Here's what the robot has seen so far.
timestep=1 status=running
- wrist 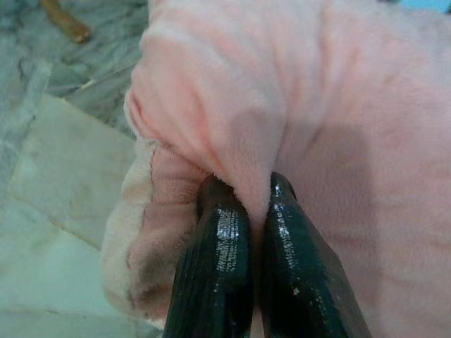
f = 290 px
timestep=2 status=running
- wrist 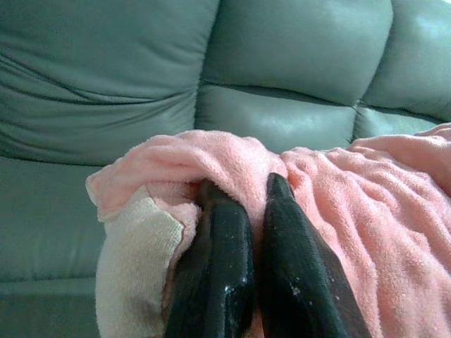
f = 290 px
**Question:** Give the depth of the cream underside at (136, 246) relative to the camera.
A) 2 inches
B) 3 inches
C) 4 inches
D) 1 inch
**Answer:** B) 3 inches

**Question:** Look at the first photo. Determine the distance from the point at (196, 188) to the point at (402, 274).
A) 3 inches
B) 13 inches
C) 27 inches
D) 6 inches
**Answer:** A) 3 inches

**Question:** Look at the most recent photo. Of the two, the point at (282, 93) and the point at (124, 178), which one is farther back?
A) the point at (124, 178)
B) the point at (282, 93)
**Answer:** B) the point at (282, 93)

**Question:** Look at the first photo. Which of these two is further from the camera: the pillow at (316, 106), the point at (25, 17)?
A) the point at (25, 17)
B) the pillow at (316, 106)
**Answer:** A) the point at (25, 17)

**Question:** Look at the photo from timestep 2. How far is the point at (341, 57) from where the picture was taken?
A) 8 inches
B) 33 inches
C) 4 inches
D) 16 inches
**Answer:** B) 33 inches

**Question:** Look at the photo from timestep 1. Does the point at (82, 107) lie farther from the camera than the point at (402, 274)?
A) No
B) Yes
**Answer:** B) Yes

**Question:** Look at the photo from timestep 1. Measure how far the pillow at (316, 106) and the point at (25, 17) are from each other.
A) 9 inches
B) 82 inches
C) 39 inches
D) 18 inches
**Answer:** C) 39 inches

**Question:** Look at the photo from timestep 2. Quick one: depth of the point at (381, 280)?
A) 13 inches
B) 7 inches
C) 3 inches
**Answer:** C) 3 inches

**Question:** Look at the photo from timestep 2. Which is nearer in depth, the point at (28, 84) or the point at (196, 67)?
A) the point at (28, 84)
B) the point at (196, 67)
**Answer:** A) the point at (28, 84)

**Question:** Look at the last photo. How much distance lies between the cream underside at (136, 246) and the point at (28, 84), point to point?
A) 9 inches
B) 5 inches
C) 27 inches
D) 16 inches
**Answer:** C) 27 inches

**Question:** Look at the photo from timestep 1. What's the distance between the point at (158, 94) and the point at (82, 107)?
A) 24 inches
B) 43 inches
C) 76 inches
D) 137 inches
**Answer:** A) 24 inches

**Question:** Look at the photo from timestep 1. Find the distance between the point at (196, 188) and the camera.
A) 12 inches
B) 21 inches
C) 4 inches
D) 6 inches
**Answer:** C) 4 inches

